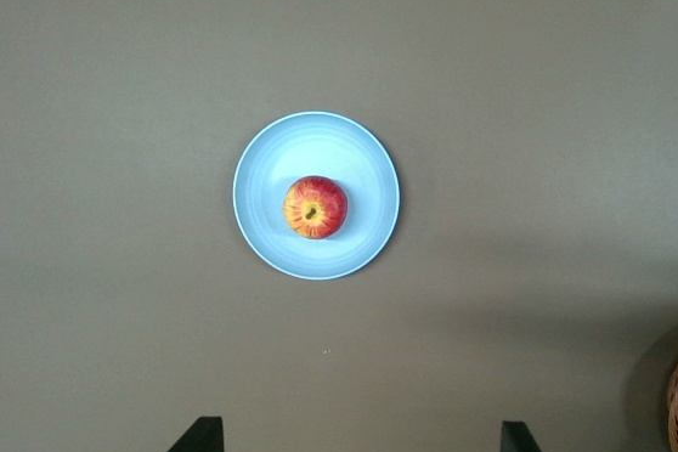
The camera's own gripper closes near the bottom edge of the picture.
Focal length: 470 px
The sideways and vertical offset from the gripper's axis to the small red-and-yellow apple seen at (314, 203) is 0.08 m left and 0.10 m up.
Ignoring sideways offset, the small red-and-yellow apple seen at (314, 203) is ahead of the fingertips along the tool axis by 0.37 m.
